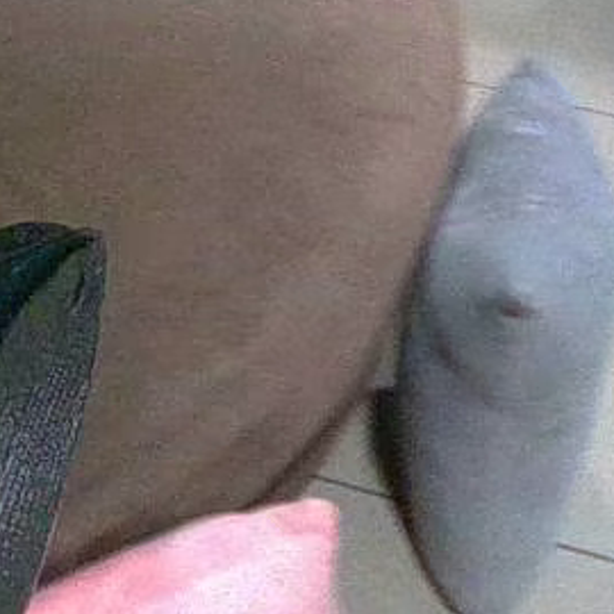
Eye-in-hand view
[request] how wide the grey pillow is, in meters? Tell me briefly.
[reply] Something like 0.14m.
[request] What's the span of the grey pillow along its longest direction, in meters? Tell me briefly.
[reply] Looks like 0.42m.
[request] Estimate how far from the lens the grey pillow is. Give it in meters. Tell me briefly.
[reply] About 0.53m.
